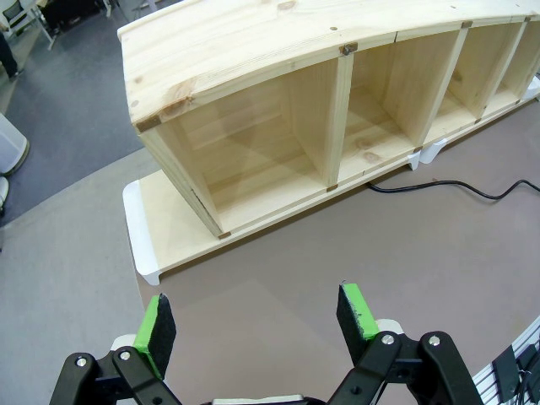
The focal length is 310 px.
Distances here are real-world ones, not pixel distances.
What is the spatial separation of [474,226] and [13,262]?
1.950m

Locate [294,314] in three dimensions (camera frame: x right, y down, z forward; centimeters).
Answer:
(4.9, 16.8, 47.0)

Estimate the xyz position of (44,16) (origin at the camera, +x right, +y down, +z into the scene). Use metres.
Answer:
(-2.257, -1.984, 2.098)

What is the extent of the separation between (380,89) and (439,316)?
43.2cm

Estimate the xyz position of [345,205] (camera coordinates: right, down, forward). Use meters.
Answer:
(0.149, -0.007, 0.541)

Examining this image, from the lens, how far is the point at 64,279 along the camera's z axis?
118.5 centimetres

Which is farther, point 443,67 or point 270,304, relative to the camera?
point 270,304

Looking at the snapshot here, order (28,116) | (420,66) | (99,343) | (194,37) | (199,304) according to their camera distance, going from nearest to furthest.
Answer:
(194,37) < (420,66) < (199,304) < (99,343) < (28,116)

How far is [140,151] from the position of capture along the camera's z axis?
1439 mm

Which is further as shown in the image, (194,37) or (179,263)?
(179,263)

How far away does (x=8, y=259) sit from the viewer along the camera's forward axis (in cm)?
126.9

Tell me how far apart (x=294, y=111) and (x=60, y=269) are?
51.74 inches

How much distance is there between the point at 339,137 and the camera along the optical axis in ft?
1.265

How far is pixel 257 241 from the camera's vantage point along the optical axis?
530mm

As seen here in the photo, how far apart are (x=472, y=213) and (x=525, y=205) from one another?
15.9 centimetres

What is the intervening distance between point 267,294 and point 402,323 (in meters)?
0.231

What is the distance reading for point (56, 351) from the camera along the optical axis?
3.423 ft

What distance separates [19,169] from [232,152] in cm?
184.6

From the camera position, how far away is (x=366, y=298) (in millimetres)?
466

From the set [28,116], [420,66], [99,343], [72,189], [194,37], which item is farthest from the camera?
[28,116]

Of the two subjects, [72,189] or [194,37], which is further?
[72,189]

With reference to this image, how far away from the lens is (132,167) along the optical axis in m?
1.401

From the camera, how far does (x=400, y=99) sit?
484 mm
